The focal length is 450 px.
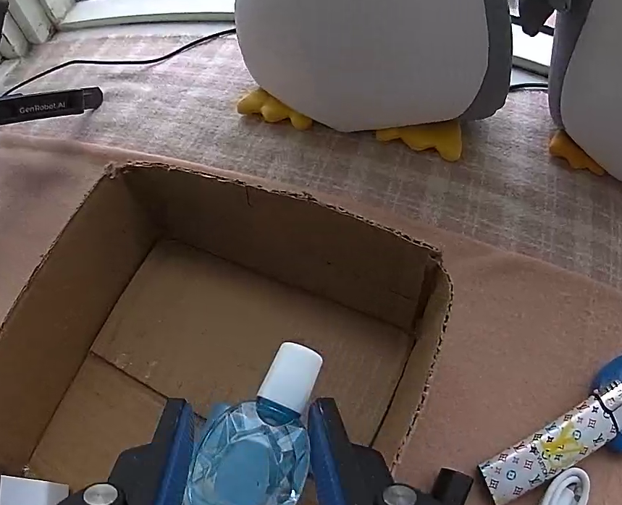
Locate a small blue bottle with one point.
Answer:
(250,462)

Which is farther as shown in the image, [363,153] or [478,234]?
[363,153]

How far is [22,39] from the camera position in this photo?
0.40 m

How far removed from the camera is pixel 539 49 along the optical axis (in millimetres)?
296

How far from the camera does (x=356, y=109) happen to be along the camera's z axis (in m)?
0.26

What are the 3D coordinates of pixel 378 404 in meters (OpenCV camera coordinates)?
(0.031, 0.066, 0.190)

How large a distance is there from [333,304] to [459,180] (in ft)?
0.37

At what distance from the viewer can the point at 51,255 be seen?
0.18 meters

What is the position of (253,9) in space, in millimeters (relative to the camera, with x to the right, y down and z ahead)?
(-28, -141, 230)

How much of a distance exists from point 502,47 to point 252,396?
229mm

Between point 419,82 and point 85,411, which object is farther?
point 419,82

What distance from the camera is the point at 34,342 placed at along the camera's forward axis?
17.7 centimetres

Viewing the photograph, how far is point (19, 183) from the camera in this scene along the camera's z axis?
29.5 centimetres

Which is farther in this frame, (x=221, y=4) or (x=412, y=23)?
(x=221, y=4)

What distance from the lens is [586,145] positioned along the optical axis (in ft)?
0.78

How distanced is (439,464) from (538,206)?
0.16 metres

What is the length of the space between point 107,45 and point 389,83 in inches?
12.05

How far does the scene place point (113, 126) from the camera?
0.31 metres
